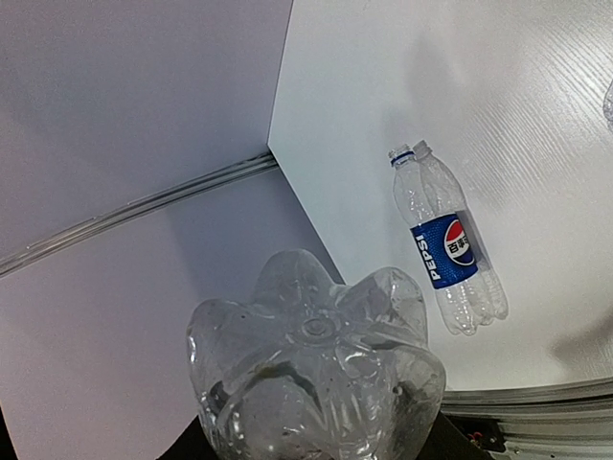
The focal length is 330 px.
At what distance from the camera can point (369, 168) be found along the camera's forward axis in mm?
495

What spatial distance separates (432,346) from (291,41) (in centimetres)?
59.4

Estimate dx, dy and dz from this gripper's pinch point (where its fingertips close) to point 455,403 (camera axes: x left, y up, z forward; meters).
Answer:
(-0.271, -0.252, 0.388)

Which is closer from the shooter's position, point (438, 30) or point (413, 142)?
point (438, 30)

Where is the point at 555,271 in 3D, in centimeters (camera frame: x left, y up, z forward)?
(-25.4, -4.0, 26.0)

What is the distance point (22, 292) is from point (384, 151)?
35.50 inches

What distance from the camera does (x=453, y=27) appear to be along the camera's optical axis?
0.26 m

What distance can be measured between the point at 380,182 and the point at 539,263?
0.862 feet

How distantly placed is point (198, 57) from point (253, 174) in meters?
0.36

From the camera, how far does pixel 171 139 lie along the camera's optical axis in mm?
685

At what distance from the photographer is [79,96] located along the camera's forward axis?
47.9cm

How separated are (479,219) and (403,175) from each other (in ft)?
0.34

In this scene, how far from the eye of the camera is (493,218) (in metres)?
0.32

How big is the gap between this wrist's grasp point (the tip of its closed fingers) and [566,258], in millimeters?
295

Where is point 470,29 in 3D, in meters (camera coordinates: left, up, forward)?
(-0.162, 0.192, 0.244)

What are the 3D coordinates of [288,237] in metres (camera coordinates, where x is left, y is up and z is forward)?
(0.027, -0.014, 0.795)

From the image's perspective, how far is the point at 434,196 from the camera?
35.9 centimetres

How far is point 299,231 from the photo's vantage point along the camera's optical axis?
0.81m

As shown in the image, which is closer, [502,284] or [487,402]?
[502,284]

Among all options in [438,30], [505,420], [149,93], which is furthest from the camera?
[149,93]

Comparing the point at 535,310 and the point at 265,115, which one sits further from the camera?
the point at 265,115

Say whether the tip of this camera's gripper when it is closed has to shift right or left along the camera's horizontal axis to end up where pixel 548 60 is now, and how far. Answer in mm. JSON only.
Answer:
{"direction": "right", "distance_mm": 202}

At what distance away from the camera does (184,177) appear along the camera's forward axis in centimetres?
80.8

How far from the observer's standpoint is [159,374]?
627mm

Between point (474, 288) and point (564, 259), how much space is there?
12.5 centimetres

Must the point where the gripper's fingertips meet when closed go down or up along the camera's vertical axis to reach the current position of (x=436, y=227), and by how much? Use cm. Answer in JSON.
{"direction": "up", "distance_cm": 5.5}

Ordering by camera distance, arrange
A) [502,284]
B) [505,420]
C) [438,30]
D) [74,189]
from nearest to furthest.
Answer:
[438,30], [502,284], [505,420], [74,189]
